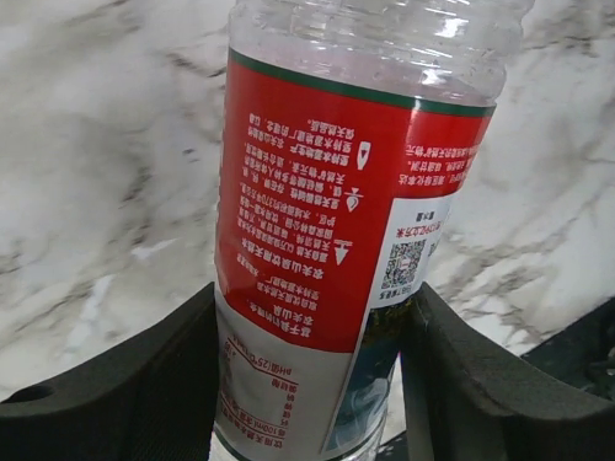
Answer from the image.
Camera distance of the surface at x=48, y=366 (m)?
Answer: 0.223 meters
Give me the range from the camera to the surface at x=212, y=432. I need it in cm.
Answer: 12.0 centimeters
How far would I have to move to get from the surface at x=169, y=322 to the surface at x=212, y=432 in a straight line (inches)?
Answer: 1.1 inches
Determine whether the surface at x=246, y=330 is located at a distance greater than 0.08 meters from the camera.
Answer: yes
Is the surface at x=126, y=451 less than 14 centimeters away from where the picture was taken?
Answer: yes
